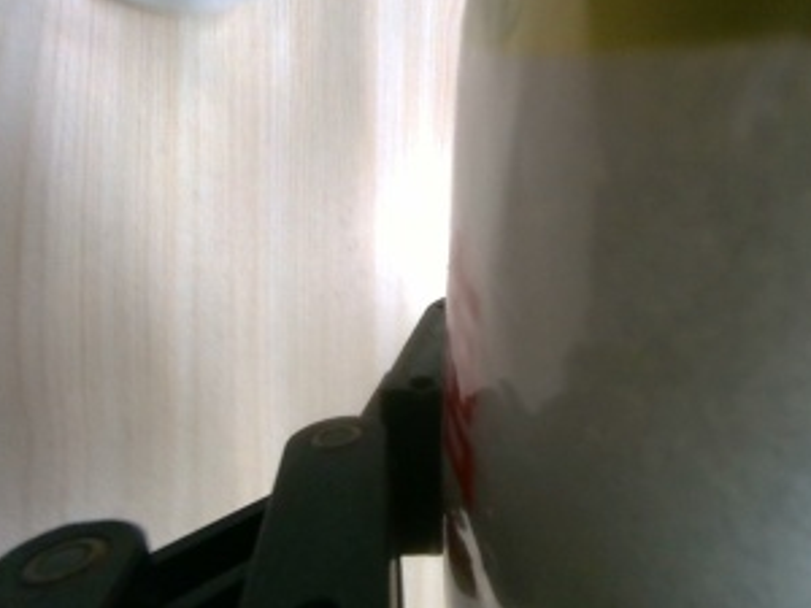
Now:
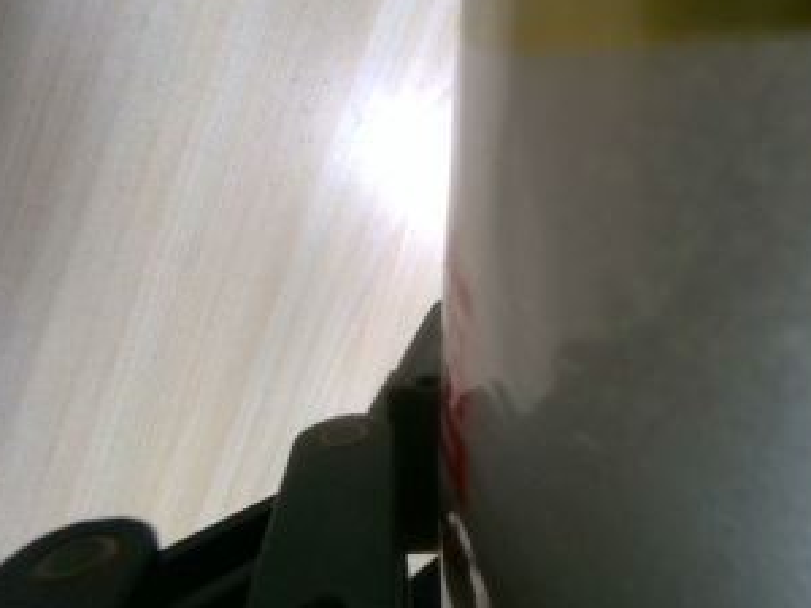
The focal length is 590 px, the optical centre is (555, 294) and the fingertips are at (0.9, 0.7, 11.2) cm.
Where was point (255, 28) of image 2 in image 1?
[280, 169]
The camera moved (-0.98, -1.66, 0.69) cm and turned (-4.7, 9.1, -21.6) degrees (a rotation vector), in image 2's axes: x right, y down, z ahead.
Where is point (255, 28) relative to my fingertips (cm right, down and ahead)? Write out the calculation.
Same point in image 1: (280, 169)
Lens distortion: small
With the camera's turn undone = (280, 169) rotated by (4.7, -9.1, 21.6) degrees = (233, -18)
Disparity in y = -18 - 28 = -46 px
Pixels from centre = -18 - 294 = -312 px
Depth = (focal length * move down - pixels from centre * move ahead) / disparity = (590 * (-1.66) - (-312) * 0.69) / (-46) = (-979.4 - (-215.28)) / (-46) = -764.12 / (-46) = 16.6 cm
Right of the camera = (x - centre x) * depth / focal length = (255 - 555) * 16.6 / 590 = -8.4 cm
Down from the camera = (y - centre y) * depth / focal length = (28 - 294) * 16.6 / 590 = -7.5 cm
From the fingertips = (right, down, depth) - fingertips = (-8.4, -7.5, 16.6) - (0.9, 0.7, 11.2) = (-9.3, -8.2, 5.4) cm
Is that point where the fingertips would close? no
